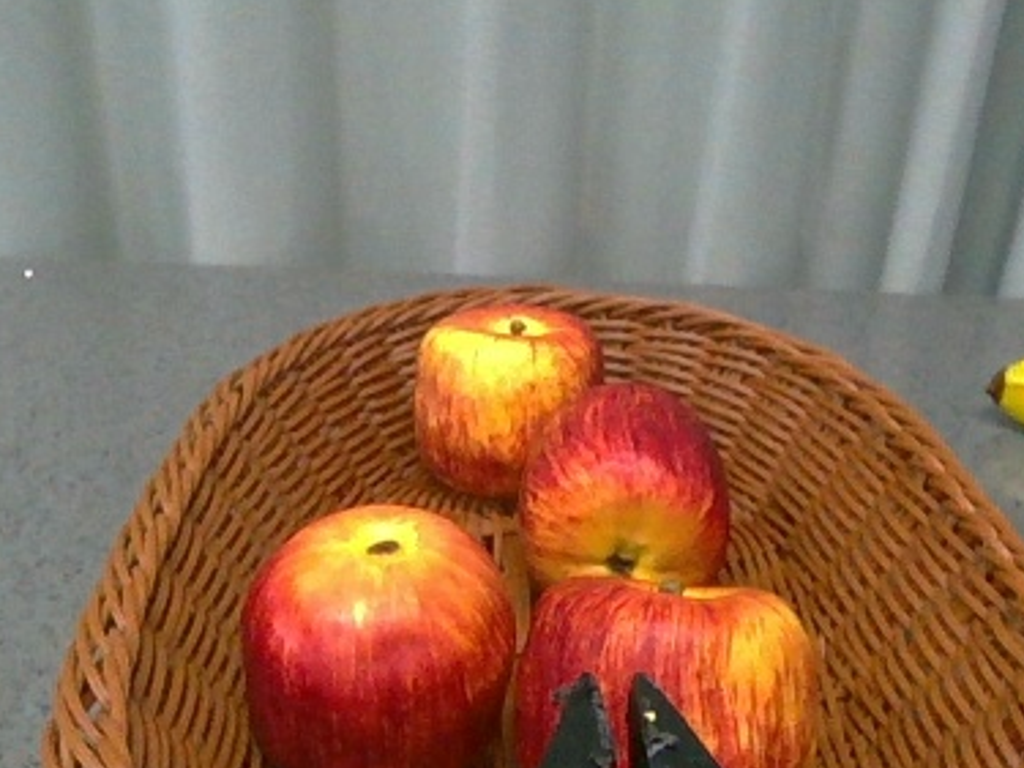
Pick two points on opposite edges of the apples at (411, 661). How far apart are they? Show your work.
Physical size: about 6.4 cm
Edge pixels: (244, 661), (512, 661)
Size in pixels = 512 - 244 = 268 px
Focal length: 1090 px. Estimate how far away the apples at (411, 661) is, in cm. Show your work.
Depth = focal length * physical size / size in pixels = 1090 * 6.4 / 268 = 26.0 cm
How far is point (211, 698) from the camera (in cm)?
27.8
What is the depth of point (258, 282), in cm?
64.4
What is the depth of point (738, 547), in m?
0.383
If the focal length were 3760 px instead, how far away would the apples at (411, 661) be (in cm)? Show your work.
Depth = focal length * physical size / size in pixels = 3760 * 6.4 / 268 = 89.8 cm
